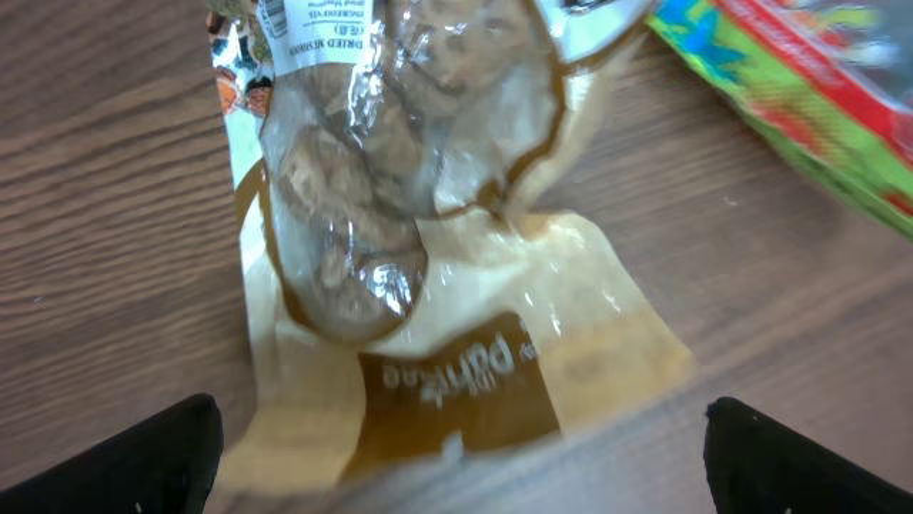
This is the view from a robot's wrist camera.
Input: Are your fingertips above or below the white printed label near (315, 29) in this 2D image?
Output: The fingertips appear below the white printed label near (315, 29) in the 2D image.
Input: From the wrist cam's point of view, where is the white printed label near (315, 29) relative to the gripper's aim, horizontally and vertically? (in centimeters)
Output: The move is 4.1 cm left and 7.3 cm up.
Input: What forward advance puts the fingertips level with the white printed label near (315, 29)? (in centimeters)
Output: I'd say 7.9 cm.
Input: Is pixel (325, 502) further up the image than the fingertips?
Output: No.
